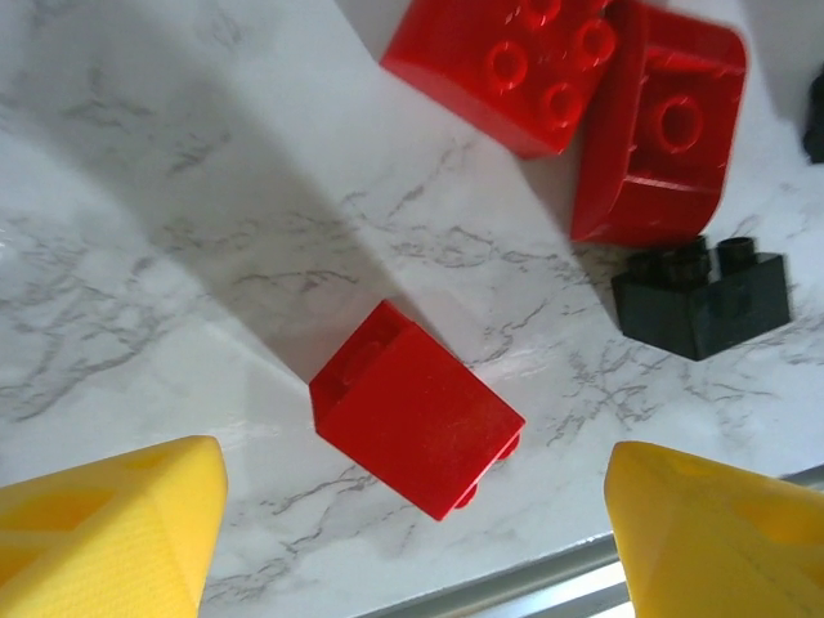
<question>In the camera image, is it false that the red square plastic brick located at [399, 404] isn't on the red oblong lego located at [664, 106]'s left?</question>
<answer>yes</answer>
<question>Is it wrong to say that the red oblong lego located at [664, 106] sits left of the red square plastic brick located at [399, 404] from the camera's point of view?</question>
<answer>yes</answer>
